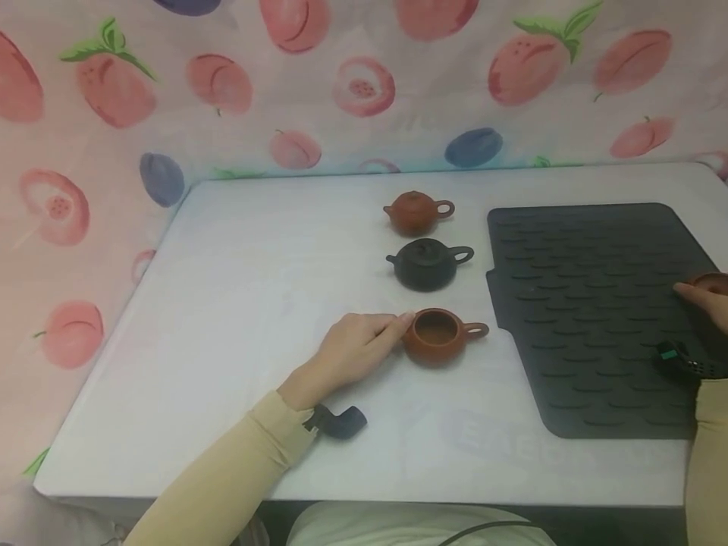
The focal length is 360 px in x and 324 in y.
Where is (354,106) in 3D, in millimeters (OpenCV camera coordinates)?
(-14, -297, 588)

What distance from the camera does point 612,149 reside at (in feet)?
2.13

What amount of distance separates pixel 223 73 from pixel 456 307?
20.23 inches

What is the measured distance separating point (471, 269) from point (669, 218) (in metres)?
0.34

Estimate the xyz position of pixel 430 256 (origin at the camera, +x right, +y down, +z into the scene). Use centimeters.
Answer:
(9.5, -2.6, 51.6)

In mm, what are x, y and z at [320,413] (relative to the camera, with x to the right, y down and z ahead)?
(-47, 170, 397)

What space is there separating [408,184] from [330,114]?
20.5 centimetres

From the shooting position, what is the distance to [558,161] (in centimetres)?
68.8

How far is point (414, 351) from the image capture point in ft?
1.48

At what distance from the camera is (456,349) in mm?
446

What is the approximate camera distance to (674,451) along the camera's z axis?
0.38 metres

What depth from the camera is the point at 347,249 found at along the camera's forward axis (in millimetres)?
606

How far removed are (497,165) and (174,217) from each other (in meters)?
0.63

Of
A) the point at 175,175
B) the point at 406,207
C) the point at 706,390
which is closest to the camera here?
the point at 706,390

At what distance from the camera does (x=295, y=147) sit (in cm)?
66.8

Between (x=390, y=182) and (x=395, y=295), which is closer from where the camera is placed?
(x=395, y=295)

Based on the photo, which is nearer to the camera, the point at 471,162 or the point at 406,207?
the point at 406,207

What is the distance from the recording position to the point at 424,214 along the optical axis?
59.6 centimetres

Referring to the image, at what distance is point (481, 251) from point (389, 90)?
311mm

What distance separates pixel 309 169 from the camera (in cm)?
72.4

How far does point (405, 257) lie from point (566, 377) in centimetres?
26.7

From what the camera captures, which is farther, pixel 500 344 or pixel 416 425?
pixel 500 344

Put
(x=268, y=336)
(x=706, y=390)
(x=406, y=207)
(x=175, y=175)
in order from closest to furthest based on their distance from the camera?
(x=706, y=390)
(x=268, y=336)
(x=406, y=207)
(x=175, y=175)
